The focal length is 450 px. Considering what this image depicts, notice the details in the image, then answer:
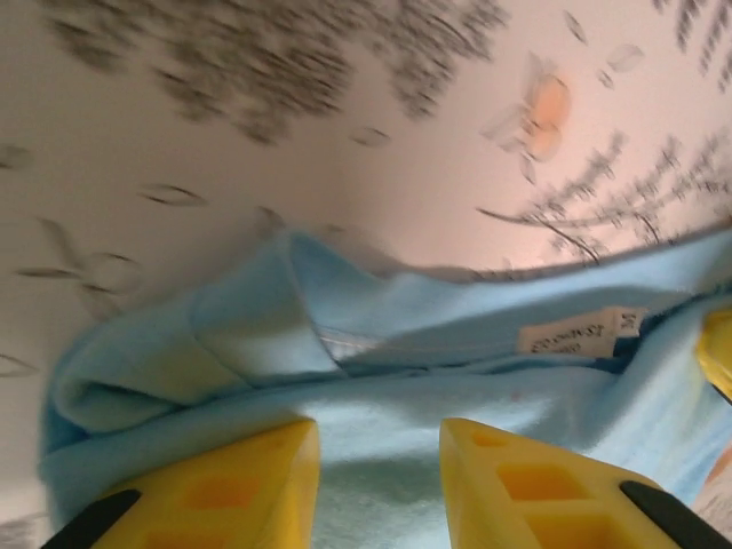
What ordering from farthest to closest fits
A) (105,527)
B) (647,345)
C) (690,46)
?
1. (647,345)
2. (690,46)
3. (105,527)

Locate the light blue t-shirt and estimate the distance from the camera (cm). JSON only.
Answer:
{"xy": [378, 383], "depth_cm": 9.5}

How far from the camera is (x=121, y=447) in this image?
0.073 meters

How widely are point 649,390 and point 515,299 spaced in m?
0.067

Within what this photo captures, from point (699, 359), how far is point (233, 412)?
0.165 m

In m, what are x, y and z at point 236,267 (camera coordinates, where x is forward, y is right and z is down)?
(0.075, -0.023, -0.001)

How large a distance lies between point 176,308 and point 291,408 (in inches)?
1.13

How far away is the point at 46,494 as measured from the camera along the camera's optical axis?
0.078 metres

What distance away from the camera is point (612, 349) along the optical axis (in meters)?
0.143

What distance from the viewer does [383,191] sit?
0.082 meters

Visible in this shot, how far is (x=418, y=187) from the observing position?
85 mm

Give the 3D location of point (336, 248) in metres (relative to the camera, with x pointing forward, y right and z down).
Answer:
(0.083, -0.006, -0.005)

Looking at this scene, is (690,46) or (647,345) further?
(647,345)

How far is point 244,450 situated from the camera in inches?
2.99

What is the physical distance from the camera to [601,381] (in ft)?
0.445

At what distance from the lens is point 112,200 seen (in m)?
0.062

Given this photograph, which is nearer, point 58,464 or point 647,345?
point 58,464
